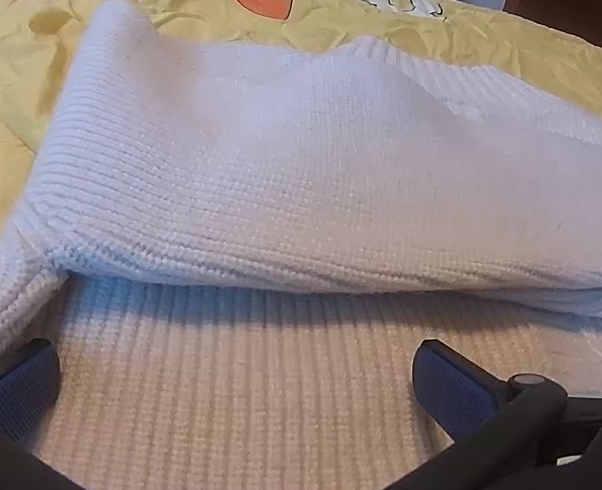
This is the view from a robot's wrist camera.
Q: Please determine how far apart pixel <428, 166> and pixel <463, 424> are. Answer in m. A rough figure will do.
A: 0.14m.
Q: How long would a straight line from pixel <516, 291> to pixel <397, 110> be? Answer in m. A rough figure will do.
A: 0.11m.
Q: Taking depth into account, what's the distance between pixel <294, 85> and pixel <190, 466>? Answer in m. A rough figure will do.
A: 0.20m.
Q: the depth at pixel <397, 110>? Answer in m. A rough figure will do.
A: 0.26m.
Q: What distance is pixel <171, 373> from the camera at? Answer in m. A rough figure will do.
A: 0.14m.
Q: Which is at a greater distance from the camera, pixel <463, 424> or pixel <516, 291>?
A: Pixel <516, 291>.
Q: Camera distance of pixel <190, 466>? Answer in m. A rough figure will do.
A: 0.13m.
